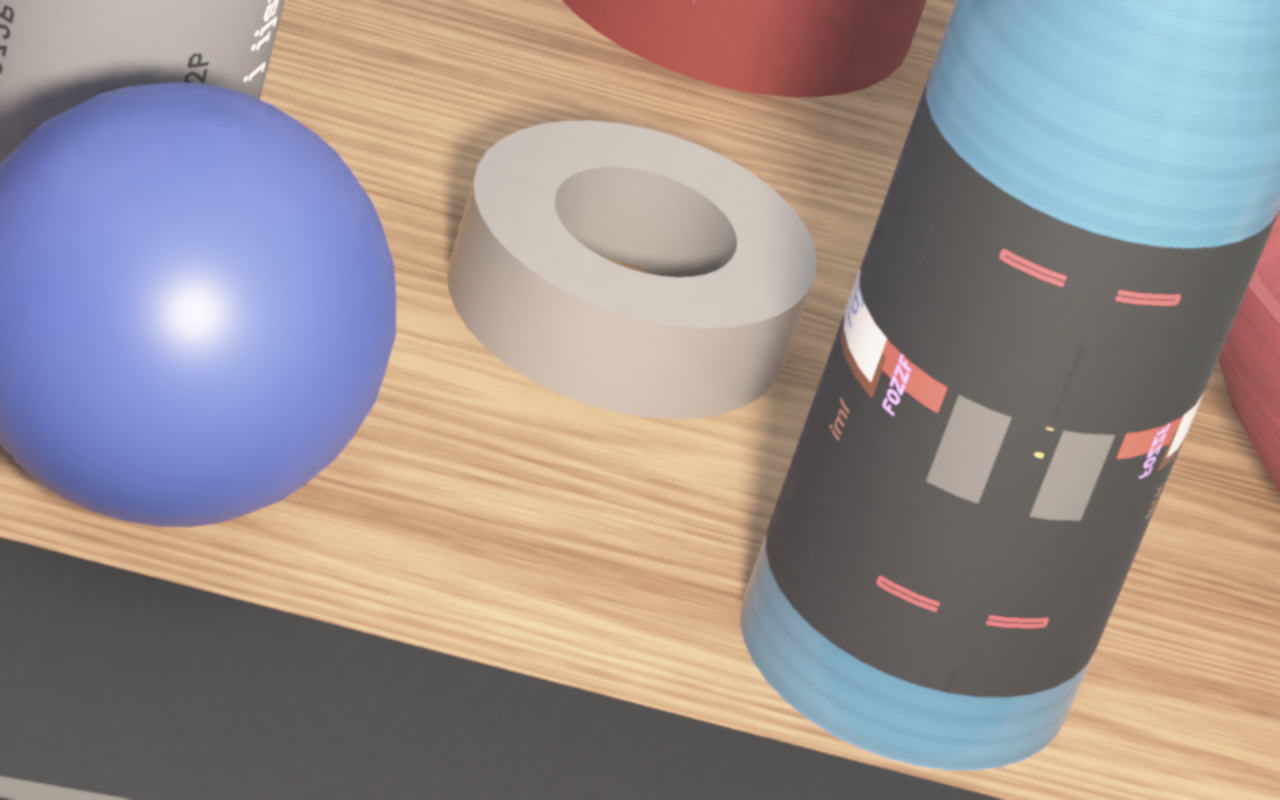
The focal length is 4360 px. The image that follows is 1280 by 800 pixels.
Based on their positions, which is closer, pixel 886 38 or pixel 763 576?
pixel 763 576

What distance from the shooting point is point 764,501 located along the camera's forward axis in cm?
71.3

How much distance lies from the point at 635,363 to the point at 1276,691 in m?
0.117

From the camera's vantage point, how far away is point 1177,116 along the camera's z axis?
1.976ft

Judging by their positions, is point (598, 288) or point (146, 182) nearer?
point (146, 182)

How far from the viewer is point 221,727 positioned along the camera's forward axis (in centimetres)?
63.2

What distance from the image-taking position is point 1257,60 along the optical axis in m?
0.604

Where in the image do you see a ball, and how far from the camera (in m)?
(186, 304), 0.622 m

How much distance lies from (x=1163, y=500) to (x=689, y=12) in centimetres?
13.7

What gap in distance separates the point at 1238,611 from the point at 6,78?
0.722 ft

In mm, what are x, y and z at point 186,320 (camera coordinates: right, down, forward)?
(-65, -11, 622)

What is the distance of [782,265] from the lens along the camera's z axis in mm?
737

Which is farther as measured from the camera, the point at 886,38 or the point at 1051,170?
the point at 886,38

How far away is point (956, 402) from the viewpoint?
63.2 centimetres

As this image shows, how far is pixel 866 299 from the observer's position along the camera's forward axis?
64.4 centimetres

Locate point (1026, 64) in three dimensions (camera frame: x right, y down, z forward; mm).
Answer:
(54, -47, 606)

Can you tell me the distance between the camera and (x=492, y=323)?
725 millimetres

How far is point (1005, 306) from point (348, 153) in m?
0.179
